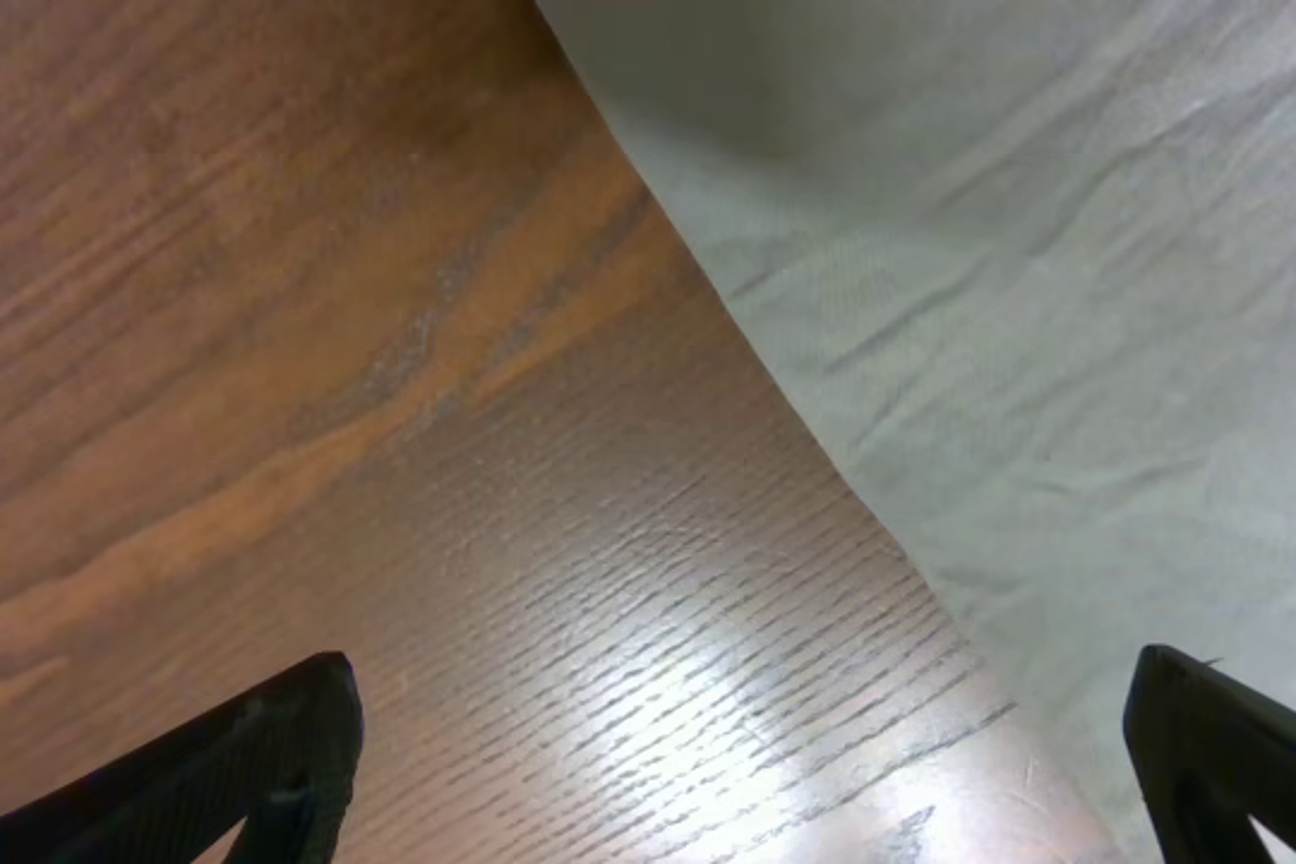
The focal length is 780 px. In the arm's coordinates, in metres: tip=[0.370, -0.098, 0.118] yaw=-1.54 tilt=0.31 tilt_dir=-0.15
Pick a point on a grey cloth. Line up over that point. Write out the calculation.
Grey cloth: pixel (1098, 236)
Going straight down, the gripper lands at: (713, 498)
Error right in the picture ≈ 0.094 m
Error up in the picture ≈ 0.070 m
Picture right, in the arm's axes = (cos(yaw), sin(yaw)) = (cos(-1.54), sin(-1.54)) = (0.031, -1.000)
Picture up, in the arm's axes = (-sin(yaw), cos(yaw)) = (1.000, 0.031)
Move = error right · picture right + error up · picture up = 0.094 · (0.031, -1.000) + 0.070 · (1.000, 0.031) = (0.073, -0.092) m
Goal = tip + move = (0.370, -0.098) + (0.073, -0.092) = (0.443, -0.190) m
Length of the move = √(0.073² + (-0.092)²) = 0.117 m
Lined up before moving (within 0.02 m)? 0.117 ≥ 0.02, so no
